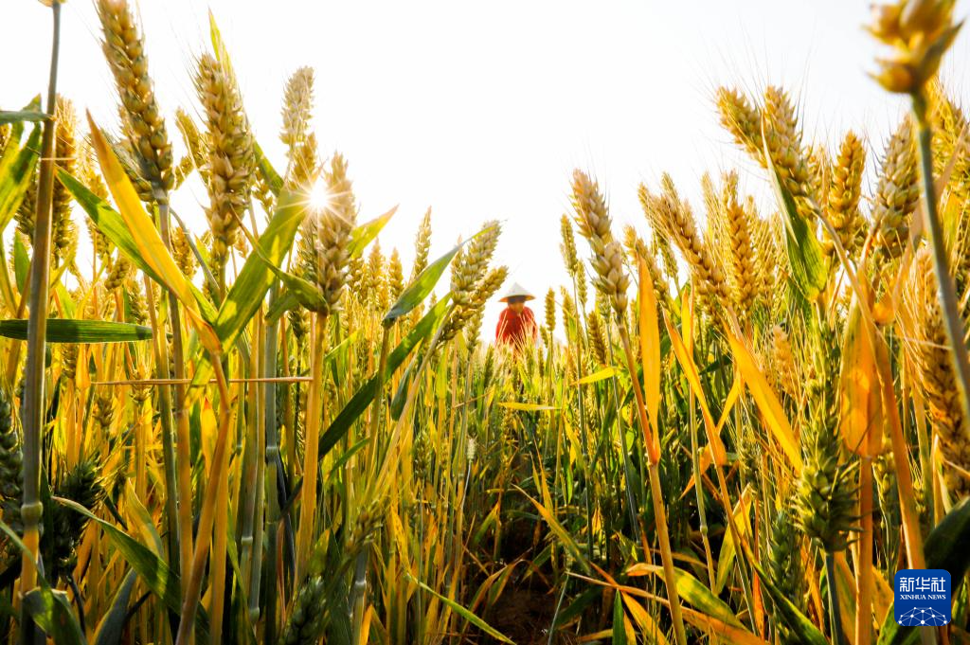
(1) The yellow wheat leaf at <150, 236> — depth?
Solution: 0.320 meters
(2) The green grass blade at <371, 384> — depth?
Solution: 0.496 meters
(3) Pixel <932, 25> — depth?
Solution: 0.194 meters
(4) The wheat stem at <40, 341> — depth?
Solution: 0.322 meters
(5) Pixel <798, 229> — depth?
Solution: 0.419 meters
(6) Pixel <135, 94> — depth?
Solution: 0.361 meters
